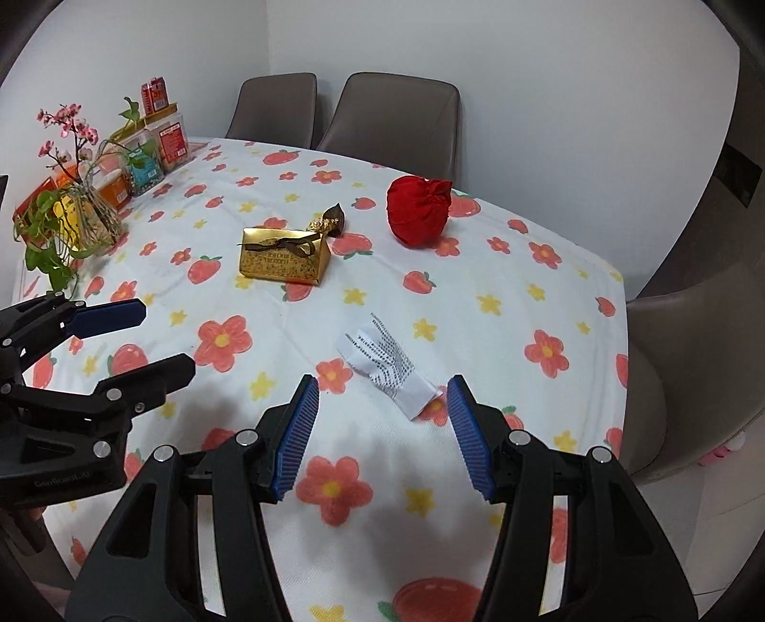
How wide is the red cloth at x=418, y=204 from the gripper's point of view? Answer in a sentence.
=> The width across the red cloth at x=418, y=204 works out to 2.9 in.
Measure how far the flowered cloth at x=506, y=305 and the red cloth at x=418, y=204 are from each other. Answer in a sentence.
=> A straight line from the flowered cloth at x=506, y=305 to the red cloth at x=418, y=204 would be 5.9 in long.
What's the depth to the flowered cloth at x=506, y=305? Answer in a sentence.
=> The camera sees the flowered cloth at x=506, y=305 at a depth of 12.3 in.
